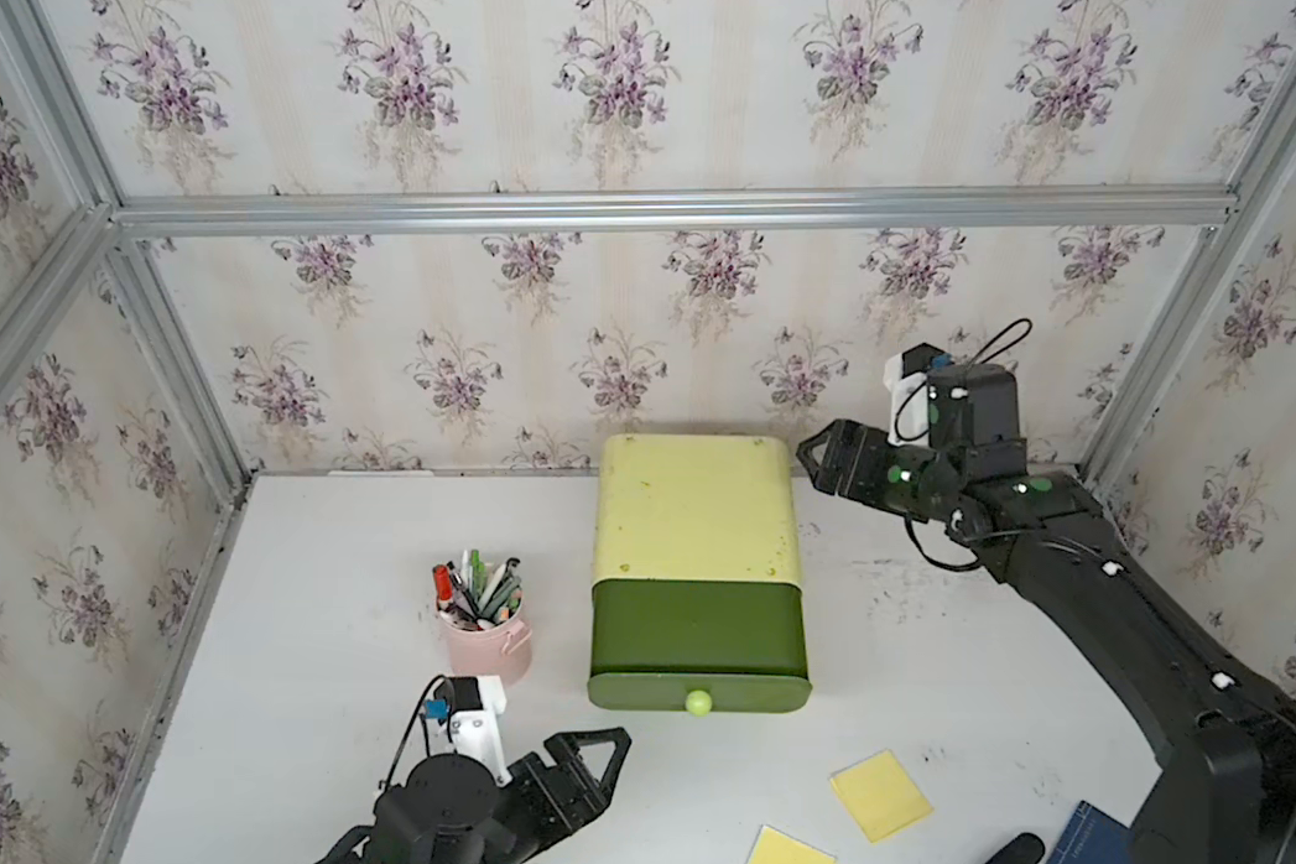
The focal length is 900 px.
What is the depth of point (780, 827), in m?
0.912
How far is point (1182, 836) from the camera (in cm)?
48.6
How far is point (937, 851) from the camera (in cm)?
89.7
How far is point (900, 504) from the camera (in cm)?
76.1
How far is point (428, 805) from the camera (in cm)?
54.8
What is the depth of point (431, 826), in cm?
53.6
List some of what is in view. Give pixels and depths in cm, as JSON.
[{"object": "pens in cup", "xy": [469, 591], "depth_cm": 98.4}]
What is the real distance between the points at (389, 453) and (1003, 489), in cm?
85.5
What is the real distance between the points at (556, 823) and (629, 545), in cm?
30.7
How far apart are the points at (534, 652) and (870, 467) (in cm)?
46.6
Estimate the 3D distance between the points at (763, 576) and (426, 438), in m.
0.583
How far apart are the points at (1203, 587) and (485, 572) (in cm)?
84.2
